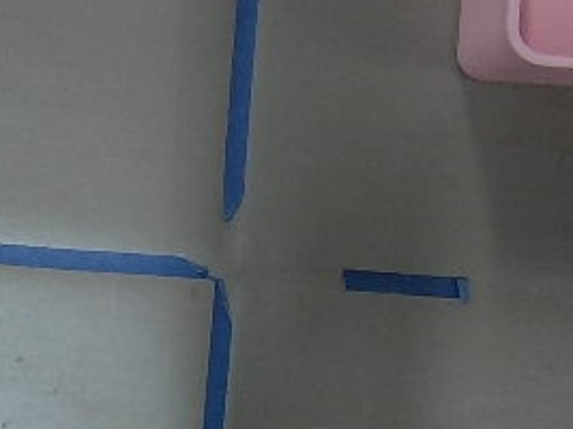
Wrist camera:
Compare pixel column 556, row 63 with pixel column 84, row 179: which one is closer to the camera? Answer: Comparing pixel column 556, row 63 and pixel column 84, row 179, the smaller distance from the camera belongs to pixel column 556, row 63.
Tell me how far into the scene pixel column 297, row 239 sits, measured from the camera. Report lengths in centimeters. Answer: The depth of pixel column 297, row 239 is 48.0 centimeters.
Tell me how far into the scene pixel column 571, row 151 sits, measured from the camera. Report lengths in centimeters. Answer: The photo places pixel column 571, row 151 at a depth of 49.3 centimeters.
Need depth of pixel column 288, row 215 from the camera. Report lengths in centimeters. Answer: Along the camera's viewing axis, pixel column 288, row 215 is 48.0 centimeters out.
